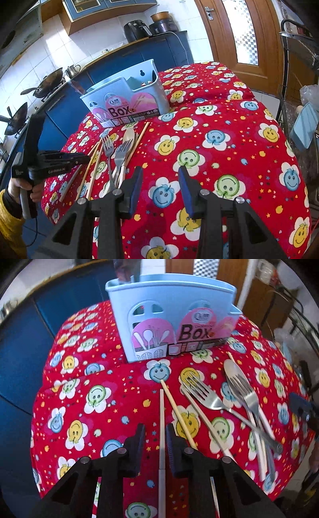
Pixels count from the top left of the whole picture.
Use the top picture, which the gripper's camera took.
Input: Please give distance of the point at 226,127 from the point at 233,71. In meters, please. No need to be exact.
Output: 1.42 meters
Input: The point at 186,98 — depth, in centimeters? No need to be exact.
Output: 27 centimeters
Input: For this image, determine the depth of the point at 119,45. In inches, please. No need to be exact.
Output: 34 inches
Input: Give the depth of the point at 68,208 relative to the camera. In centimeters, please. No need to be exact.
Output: 16 centimeters
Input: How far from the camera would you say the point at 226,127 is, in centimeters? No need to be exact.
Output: 16 centimeters
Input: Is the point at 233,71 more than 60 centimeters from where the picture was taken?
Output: yes
